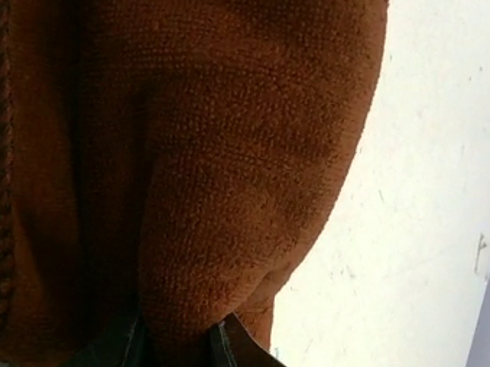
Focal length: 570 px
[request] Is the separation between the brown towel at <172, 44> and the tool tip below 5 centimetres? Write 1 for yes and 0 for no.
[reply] 0
